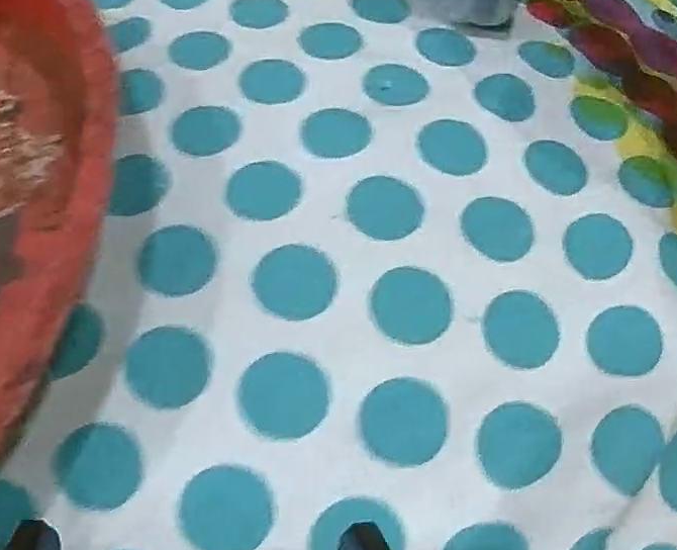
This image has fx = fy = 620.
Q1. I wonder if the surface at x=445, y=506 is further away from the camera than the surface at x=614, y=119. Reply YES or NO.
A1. NO.

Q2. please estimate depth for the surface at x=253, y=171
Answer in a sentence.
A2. The depth is 19.7 cm.

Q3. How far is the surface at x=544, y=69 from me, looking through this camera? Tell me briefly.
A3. 23.2 cm.

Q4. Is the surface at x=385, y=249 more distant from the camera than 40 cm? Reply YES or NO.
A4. NO.

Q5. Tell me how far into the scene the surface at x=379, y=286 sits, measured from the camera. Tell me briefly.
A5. Looks like 17.9 cm.

